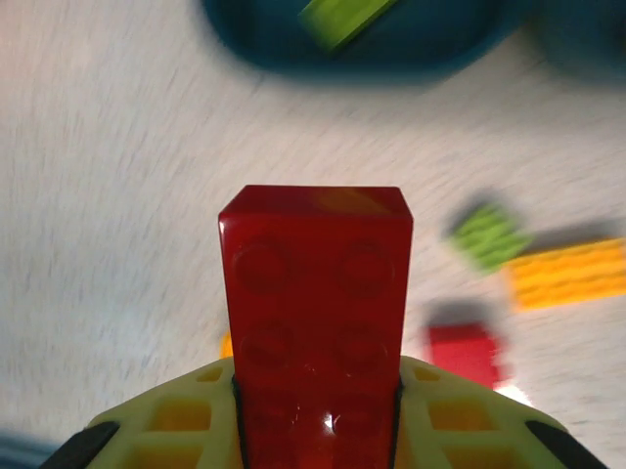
the spot at pixel (127,83) depth from viewpoint: 28 centimeters
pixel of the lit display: Lit display not visible
the spot at pixel (7,286) ↔ the spot at pixel (128,198) distance: 14 centimeters
